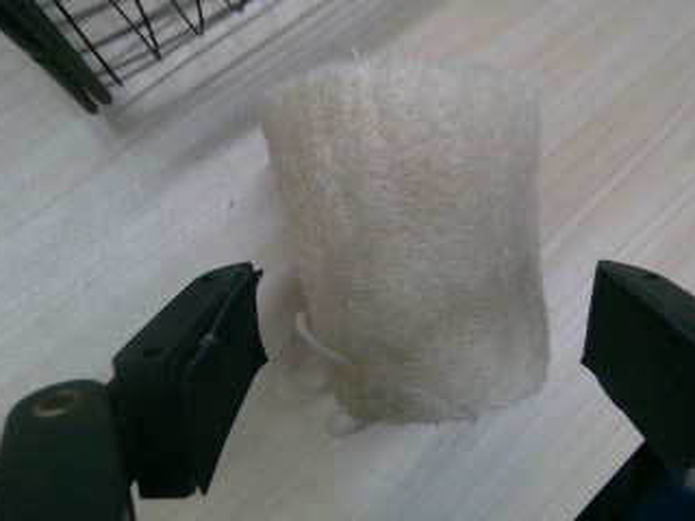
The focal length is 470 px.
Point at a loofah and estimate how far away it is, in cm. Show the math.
Location: (402, 135)
Edges: (397, 60), (412, 420)
Apparent size = sqrt((412 - 397)^2 + (420 - 60)^2) = 360 px
Actual size: about 7.2 cm
Depth = focal length * actual size / apparent size = 470 * 7.2 / 360 = 9.4 cm
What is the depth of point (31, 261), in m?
0.128
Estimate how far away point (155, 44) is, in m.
0.132
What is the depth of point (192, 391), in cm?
6.9
